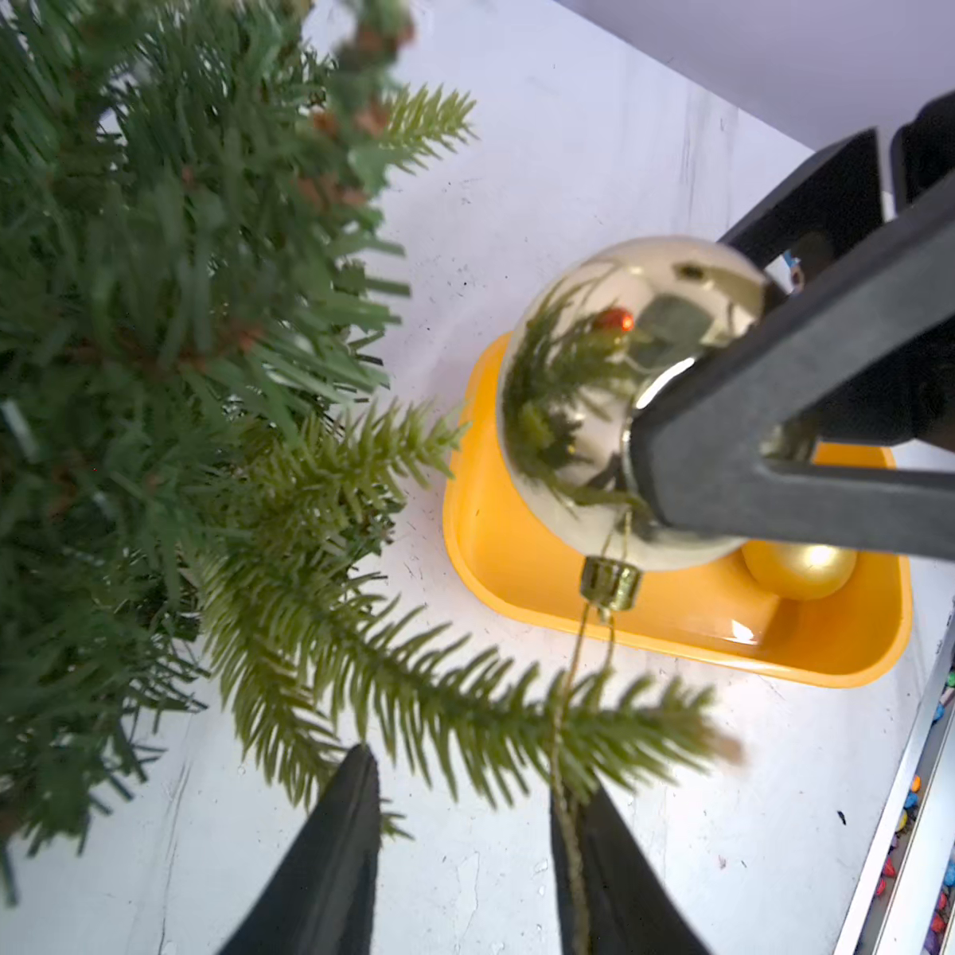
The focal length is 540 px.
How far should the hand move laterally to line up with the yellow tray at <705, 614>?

Best guess: 14.4 cm right.

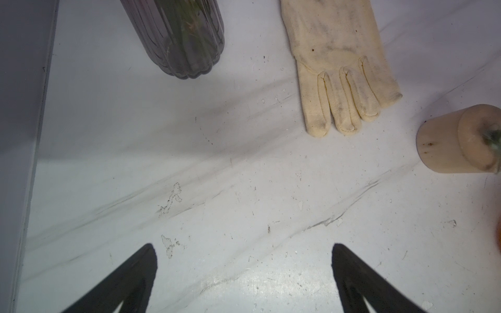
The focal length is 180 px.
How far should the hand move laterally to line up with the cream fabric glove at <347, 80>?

Best guess: 14.2 cm right.

